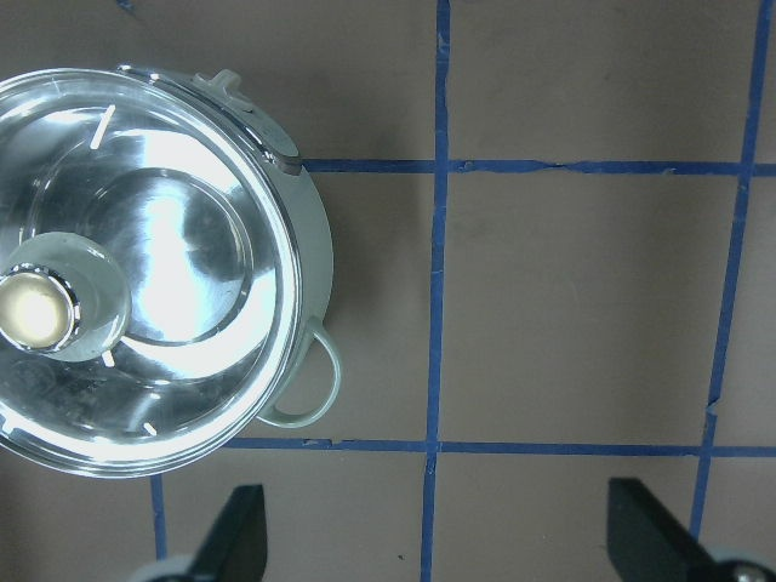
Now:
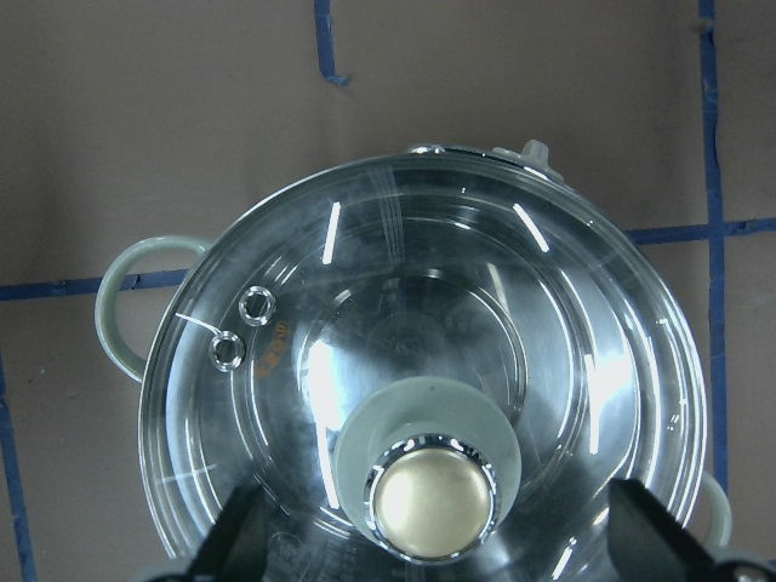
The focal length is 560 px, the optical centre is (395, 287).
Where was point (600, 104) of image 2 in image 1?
[349, 48]
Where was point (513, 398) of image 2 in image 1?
[238, 284]
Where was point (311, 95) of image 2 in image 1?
[105, 18]
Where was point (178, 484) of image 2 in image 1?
out of view
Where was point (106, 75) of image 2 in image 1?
out of view
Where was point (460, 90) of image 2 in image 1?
[230, 24]
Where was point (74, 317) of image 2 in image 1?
out of view
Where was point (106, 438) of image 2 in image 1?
out of view
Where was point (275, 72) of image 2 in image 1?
out of view
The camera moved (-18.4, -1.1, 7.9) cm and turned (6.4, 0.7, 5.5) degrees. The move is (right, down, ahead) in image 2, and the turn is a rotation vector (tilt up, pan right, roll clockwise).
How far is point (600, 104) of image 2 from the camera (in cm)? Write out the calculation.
Same point in image 1: (349, 48)
Lens distortion: small
With the camera's turn undone = (349, 48) rotated by (-6.4, -0.7, -5.5) degrees = (325, 124)
Disparity in x = 325 - 600 = -275 px
Pixels from centre = 325 - 395 = -70 px
Depth = (focal length * move right - pixels from centre * move ahead) / disparity = (560 * (-18.4) - (-70) * 7.9) / (-275) = (-10304 - (-553)) / (-275) = -9751 / (-275) = 35.5 cm
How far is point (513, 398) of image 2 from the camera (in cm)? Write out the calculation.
Same point in image 1: (238, 284)
Lens distortion: small
With the camera's turn undone = (238, 284) rotated by (-6.4, -0.7, -5.5) degrees = (233, 362)
Disparity in x = 233 - 513 = -280 px
Pixels from centre = 233 - 395 = -162 px
Depth = (focal length * move right - pixels from centre * move ahead) / disparity = (560 * (-18.4) - (-162) * 7.9) / (-280) = (-10304 - (-1279.8)) / (-280) = -9024.2 / (-280) = 32.2 cm
